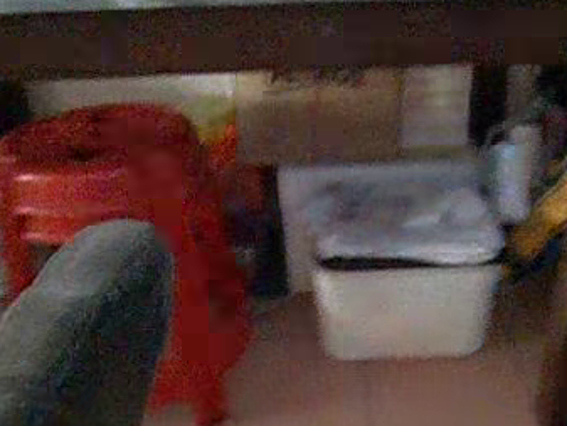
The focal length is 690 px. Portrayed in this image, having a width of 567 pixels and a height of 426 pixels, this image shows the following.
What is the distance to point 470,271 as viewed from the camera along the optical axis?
1.110 meters

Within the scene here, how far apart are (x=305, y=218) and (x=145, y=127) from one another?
1.058 feet

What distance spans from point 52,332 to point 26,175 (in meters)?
0.948

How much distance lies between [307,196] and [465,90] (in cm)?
35.8

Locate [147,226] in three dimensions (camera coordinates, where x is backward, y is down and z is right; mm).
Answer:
(-98, 2, -19)

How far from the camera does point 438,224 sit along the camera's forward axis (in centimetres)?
113.6

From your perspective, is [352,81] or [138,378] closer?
[138,378]

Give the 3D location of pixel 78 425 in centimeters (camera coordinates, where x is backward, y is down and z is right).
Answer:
(-7.2, 2.1, -2.1)

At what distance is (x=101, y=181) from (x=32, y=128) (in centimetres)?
21.3

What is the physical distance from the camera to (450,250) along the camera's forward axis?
1.091 m

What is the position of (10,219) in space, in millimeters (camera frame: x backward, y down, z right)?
(-1002, 10, -378)

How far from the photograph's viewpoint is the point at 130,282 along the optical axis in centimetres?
8.7

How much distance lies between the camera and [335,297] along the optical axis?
3.803 feet

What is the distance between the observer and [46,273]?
0.280ft

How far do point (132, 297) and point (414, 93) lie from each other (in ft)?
4.062

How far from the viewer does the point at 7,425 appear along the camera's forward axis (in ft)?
0.206

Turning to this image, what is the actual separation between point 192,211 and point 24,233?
0.232m

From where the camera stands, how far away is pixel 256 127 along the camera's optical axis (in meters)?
1.291

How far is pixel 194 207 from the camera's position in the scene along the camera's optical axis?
1.031m

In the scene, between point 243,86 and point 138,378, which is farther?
point 243,86
